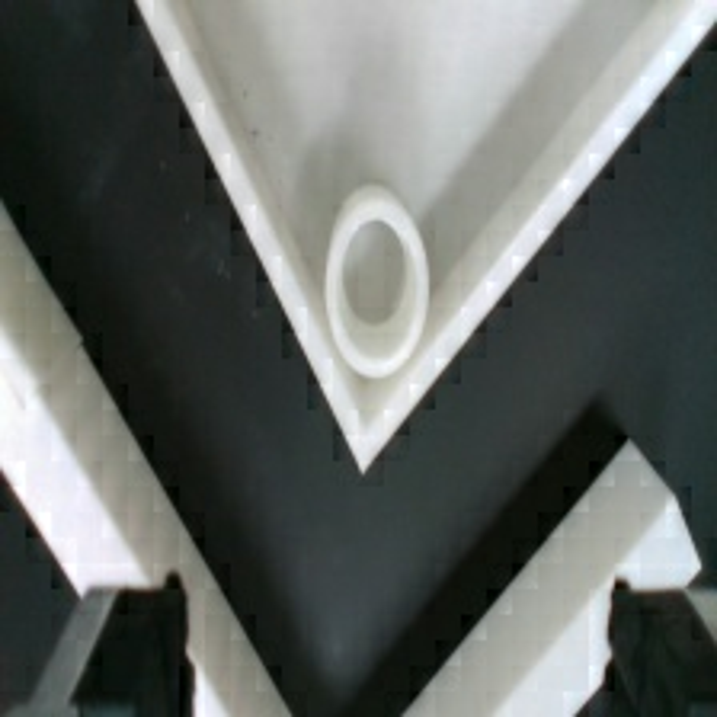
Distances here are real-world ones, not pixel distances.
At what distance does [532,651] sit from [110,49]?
18.8cm

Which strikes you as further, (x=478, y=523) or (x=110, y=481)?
(x=478, y=523)

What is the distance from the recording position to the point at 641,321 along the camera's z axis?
7.61 inches

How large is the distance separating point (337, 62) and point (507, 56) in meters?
0.058

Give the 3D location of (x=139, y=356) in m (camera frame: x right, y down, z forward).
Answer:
(-0.082, 0.001, 0.185)

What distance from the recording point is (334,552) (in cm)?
20.1

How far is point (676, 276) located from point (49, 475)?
224 millimetres

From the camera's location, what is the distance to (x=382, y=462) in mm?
196

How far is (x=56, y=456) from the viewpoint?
0.162m

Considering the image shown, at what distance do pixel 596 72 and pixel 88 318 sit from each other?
187mm

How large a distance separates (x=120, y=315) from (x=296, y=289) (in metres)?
0.074

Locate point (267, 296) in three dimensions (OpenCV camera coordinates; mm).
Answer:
(-35, -12, 184)

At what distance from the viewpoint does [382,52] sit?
17.2 cm

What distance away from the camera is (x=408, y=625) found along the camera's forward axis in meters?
0.209

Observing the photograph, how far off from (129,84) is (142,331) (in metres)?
0.048

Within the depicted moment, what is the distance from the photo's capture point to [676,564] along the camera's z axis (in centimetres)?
17.8

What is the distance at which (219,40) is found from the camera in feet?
0.554

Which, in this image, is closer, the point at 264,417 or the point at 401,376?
the point at 401,376

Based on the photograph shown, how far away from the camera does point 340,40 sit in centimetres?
17.1

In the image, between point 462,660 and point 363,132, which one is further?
point 462,660

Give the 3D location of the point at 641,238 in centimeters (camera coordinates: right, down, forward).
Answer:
(10.3, -2.4, 18.8)
